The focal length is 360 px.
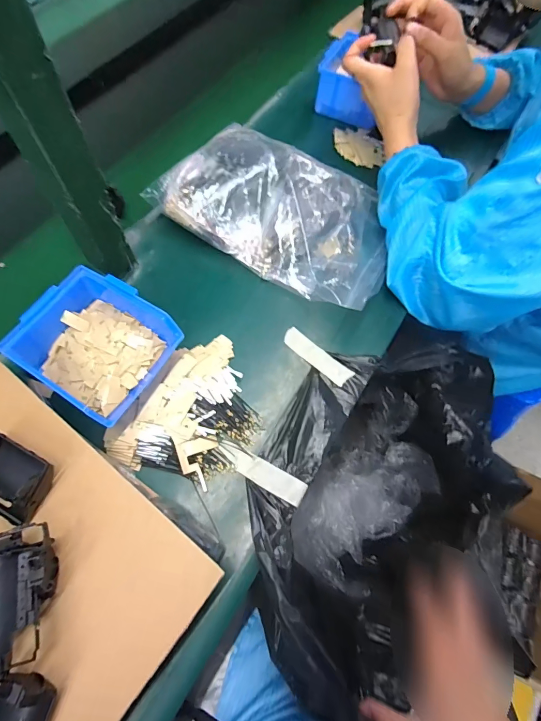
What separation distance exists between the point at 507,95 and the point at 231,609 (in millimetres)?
740

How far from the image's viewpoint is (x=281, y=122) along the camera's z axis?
579mm

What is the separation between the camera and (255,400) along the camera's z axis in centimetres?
39.1

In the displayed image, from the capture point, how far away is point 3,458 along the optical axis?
29.2cm

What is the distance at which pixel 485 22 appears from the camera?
699 millimetres

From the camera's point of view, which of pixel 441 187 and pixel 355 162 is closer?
pixel 441 187

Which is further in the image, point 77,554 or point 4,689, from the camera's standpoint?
point 77,554

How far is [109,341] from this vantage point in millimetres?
377

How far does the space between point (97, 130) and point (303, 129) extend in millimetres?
318

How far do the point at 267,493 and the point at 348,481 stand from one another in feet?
0.993

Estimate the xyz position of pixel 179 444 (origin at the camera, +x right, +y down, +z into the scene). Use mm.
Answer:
(-93, 85, 358)

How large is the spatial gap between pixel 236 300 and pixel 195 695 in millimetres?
461

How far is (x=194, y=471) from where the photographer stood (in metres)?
0.349

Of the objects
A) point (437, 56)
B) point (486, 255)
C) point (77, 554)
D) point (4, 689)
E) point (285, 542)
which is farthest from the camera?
point (437, 56)

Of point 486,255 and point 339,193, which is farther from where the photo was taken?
point 339,193

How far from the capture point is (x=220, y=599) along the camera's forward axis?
30.7 cm

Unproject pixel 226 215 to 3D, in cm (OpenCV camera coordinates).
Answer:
(-5.6, -17.6, 44.6)

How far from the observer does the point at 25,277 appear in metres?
0.476

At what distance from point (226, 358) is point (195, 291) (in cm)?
9.9

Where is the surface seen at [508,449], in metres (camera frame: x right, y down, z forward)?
(0.724, 0.279, 1.187)

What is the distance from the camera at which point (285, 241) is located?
0.452 metres

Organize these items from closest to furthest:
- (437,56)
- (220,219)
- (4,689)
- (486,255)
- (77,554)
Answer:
(4,689), (77,554), (486,255), (220,219), (437,56)

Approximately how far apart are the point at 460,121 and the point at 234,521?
687mm
